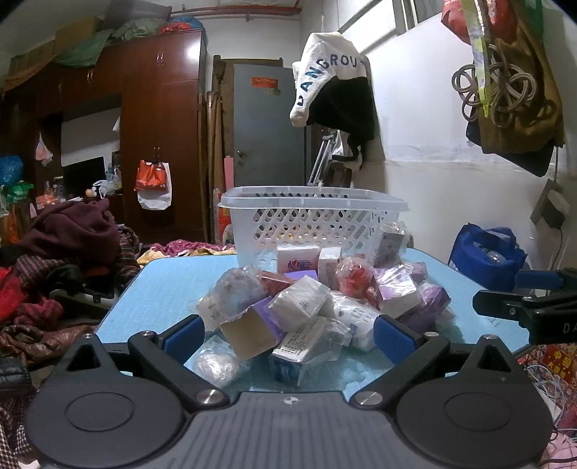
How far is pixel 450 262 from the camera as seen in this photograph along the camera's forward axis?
0.766 metres

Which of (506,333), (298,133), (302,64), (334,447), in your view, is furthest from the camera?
(298,133)

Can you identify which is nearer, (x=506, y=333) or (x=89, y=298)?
(x=506, y=333)

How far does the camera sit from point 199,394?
2.41 inches

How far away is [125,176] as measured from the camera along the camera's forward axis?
2124mm

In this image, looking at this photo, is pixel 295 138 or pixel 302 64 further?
pixel 295 138

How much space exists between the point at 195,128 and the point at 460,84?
220.9 cm

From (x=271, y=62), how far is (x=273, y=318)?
10.357ft

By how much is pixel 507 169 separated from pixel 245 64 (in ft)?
9.323

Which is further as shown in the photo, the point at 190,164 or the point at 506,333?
the point at 190,164

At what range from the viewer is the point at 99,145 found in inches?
90.46

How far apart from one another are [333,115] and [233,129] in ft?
5.239

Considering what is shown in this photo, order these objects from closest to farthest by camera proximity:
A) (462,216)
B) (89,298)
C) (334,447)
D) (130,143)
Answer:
1. (334,447)
2. (89,298)
3. (462,216)
4. (130,143)

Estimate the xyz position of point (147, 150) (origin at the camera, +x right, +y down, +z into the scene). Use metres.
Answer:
(-1.305, -0.976, 2.104)

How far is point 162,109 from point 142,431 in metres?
2.656

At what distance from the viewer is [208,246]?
1364 millimetres

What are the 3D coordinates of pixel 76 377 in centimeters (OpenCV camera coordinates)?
(-6.2, 3.5, 5.4)

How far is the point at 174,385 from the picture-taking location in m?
0.064

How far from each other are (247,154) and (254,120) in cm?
37.9

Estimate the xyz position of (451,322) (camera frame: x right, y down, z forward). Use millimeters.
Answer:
(199, 81, 278)

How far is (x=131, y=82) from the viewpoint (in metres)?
1.823

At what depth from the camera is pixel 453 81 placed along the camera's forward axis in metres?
0.528

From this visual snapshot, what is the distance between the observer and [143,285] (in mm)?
385
